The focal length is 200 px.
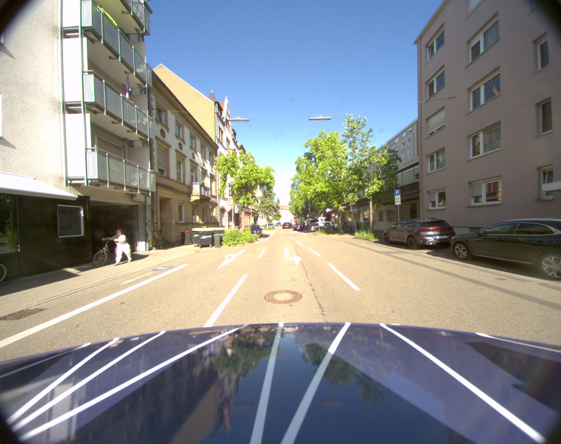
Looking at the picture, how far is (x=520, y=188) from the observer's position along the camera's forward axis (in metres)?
9.13

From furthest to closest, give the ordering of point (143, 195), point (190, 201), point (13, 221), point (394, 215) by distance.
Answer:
point (394, 215), point (190, 201), point (143, 195), point (13, 221)

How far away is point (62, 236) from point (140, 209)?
4.26 m

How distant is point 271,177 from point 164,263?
358 inches

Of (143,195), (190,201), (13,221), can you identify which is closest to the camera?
(13,221)

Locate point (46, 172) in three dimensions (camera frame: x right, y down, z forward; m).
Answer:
(-8.18, -1.81, 6.87)

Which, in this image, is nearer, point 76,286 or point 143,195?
point 76,286

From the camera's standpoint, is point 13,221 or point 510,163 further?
point 510,163

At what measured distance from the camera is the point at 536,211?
8561 mm

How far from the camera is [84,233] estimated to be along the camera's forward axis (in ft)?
26.3

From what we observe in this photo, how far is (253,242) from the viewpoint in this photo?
1702cm

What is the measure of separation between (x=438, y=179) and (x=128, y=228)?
67.1 feet

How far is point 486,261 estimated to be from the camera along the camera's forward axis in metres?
6.50

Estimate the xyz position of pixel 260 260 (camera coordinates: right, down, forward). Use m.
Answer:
(-0.97, 1.64, 8.85)

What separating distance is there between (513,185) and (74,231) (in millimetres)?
19483

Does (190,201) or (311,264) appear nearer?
(311,264)

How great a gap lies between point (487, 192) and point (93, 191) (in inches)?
773

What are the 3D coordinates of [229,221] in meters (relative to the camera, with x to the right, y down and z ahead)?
(-7.70, -0.37, 28.88)

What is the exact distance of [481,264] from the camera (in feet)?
23.3

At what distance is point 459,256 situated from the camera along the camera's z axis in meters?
7.50

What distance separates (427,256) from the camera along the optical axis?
9.15 m

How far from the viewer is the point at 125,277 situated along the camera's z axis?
6.92 metres

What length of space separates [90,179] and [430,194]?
19.9 meters
